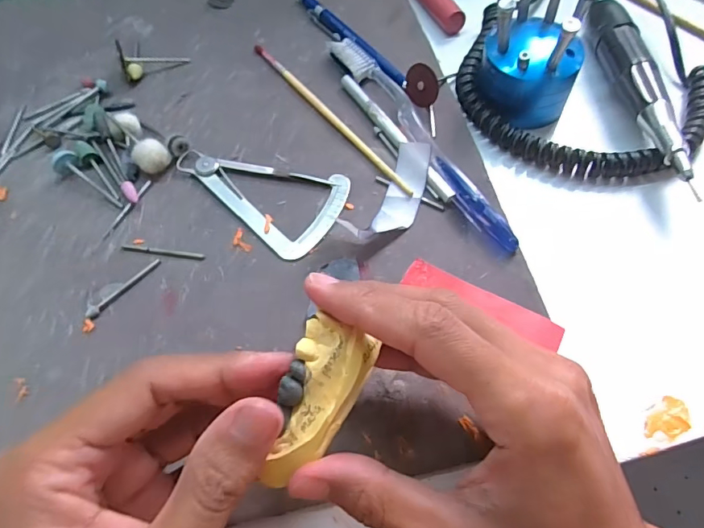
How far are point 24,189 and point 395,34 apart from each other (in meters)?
0.252

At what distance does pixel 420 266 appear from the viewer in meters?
0.251

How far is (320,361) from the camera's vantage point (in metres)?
0.158

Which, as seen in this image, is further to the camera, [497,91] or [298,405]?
[497,91]

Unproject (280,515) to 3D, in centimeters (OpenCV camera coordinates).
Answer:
(-2.9, 10.5, 19.8)

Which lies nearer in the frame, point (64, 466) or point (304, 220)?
point (64, 466)

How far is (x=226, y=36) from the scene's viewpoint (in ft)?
1.171

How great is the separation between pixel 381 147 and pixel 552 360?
0.178 meters

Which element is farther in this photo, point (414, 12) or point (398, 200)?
point (414, 12)

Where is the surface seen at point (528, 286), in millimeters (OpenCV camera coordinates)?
(92, 11, 240)

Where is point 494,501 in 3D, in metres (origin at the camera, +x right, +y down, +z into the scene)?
(0.045, 0.075, 0.143)

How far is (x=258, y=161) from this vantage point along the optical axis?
297 millimetres

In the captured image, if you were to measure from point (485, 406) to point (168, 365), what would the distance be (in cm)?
9.9

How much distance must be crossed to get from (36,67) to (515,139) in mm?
316

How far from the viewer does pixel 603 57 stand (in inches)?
12.06

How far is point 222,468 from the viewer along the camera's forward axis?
14.2 centimetres

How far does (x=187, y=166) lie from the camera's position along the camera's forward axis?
0.295 m

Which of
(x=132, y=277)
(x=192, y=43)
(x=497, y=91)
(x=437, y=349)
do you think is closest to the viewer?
(x=437, y=349)

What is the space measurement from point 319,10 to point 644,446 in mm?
341

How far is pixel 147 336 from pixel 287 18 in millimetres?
249

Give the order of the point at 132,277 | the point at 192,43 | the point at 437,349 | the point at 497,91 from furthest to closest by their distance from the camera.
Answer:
the point at 192,43
the point at 497,91
the point at 132,277
the point at 437,349

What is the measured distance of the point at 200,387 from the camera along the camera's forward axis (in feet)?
0.514

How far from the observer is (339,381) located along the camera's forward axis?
0.517ft
